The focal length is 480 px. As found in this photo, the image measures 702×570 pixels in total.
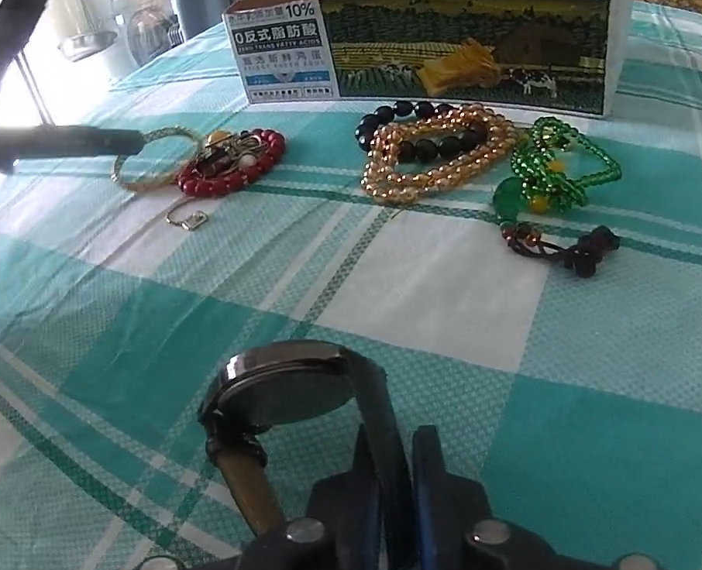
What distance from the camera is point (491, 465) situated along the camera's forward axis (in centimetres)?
12.9

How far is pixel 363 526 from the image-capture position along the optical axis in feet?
0.261

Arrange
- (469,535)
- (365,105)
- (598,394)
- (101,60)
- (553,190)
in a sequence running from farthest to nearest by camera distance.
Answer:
(101,60) > (365,105) > (553,190) > (598,394) > (469,535)

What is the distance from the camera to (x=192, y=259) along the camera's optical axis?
229 millimetres

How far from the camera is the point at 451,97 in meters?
0.297

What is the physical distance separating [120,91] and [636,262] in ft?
1.903

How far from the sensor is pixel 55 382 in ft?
0.615

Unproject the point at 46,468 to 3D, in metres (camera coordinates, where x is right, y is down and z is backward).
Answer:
(-0.126, 0.071, -0.155)

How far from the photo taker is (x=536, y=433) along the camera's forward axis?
0.436 feet

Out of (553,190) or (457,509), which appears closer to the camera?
(457,509)

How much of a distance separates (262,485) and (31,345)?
0.173 m

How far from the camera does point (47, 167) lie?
38.8 cm

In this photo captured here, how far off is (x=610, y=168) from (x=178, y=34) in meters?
2.058

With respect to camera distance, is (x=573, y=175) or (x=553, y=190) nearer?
(x=553, y=190)

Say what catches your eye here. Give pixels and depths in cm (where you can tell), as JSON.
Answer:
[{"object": "small ring", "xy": [189, 221]}, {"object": "dark tassel charm", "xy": [570, 255], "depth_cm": 17.2}, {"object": "bangle", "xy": [149, 163]}, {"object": "dark wristwatch", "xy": [288, 388], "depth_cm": 11.8}]

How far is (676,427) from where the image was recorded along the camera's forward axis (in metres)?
0.121

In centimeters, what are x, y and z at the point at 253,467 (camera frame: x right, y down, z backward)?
(-2.7, 4.9, -12.1)

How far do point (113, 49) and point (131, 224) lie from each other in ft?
9.547
